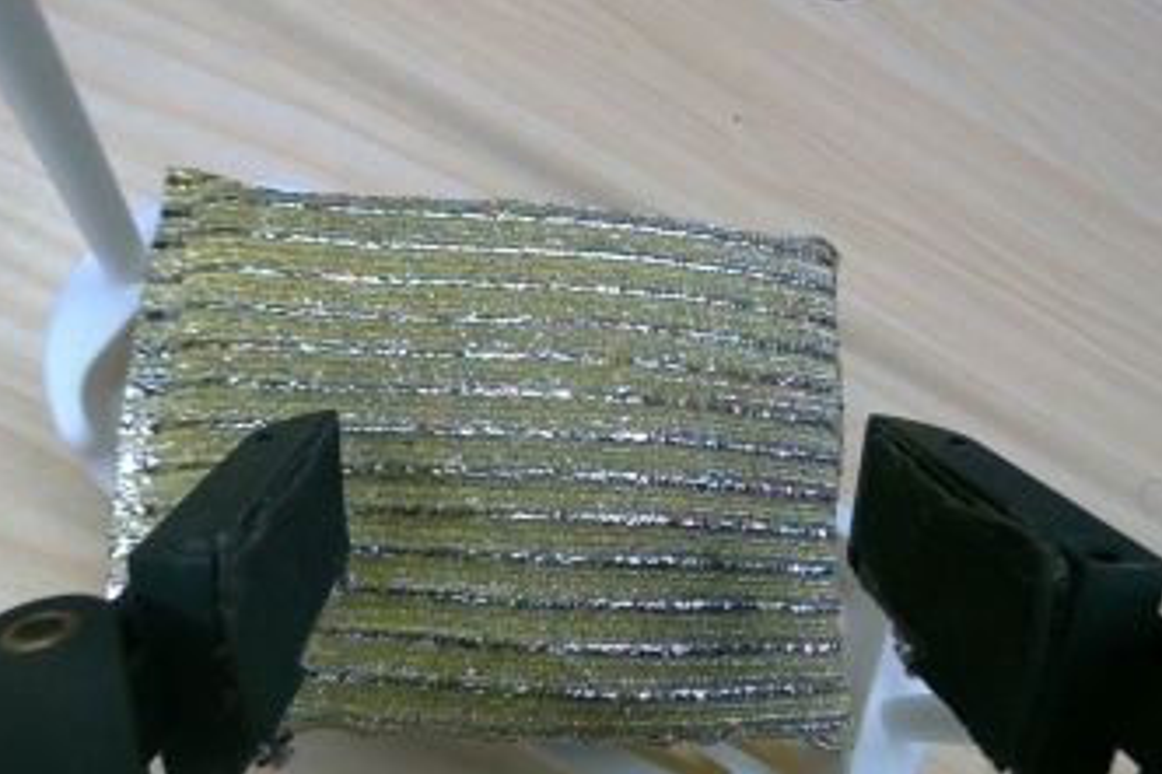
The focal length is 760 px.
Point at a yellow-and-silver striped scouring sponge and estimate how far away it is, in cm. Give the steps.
Location: (572, 358)
Edge pixels: (124, 442), (833, 485)
Span in the image = sqrt((833 - 124)^2 + (485 - 442)^2) = 710 px
Real span: about 11.1 cm
Distance = focal length * real span / span in the image = 760 * 11.1 / 710 = 11.9 cm
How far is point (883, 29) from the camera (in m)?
0.240
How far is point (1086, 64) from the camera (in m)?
0.259
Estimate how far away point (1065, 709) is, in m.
0.067
